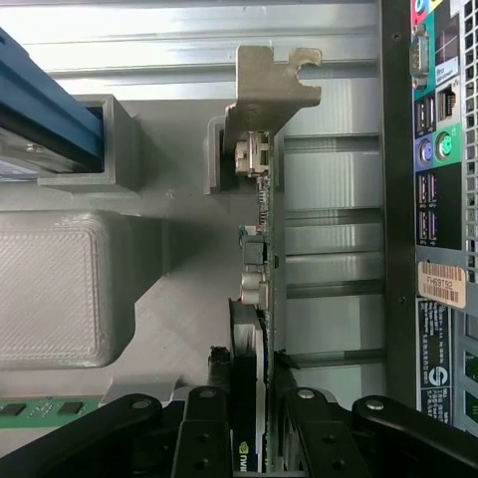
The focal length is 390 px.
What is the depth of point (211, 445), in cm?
7.9
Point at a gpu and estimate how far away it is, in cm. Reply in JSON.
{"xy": [263, 249], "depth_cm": 14.3}
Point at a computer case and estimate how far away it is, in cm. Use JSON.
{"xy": [402, 198], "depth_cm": 19.9}
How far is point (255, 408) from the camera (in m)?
0.13
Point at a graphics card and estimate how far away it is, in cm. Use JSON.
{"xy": [251, 398], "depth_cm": 13.0}
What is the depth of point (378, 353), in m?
0.22
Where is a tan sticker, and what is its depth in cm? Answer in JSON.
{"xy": [442, 285], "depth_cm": 17.8}
